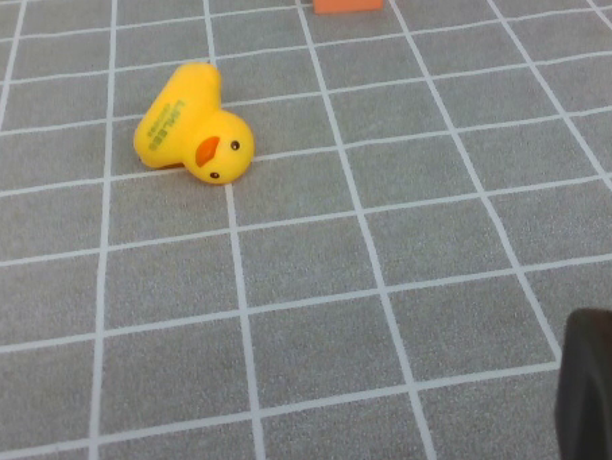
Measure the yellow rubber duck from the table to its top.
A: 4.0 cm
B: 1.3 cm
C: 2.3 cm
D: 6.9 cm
A
